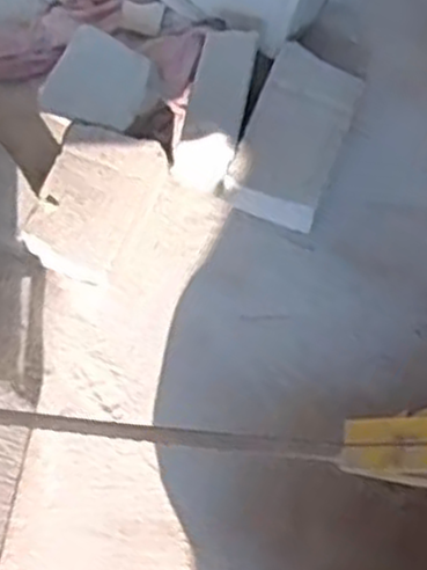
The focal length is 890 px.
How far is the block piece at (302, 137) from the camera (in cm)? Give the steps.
Edges: (322, 60), (260, 219)
Physical size: about 13.6 cm
Size in the image = sqrt((322 - 260)^2 + (219 - 60)^2) = 171 px
Depth = focal length * physical size / size in the image = 890 * 13.6 / 171 = 70.8 cm
